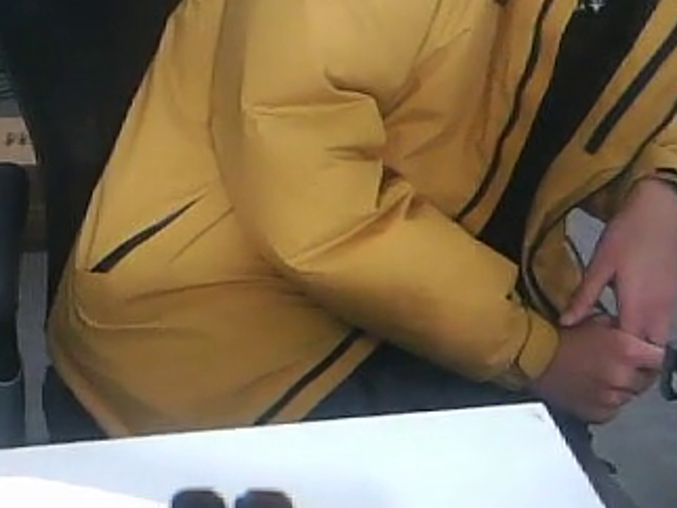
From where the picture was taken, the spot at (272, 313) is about ninety-one centimetres away.
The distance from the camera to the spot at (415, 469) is fifty-five centimetres.
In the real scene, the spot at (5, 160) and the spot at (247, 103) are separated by one hundred thirty-two centimetres, point to point.
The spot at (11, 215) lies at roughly ninety-two centimetres from the camera.
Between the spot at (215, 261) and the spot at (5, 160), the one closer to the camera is the spot at (215, 261).
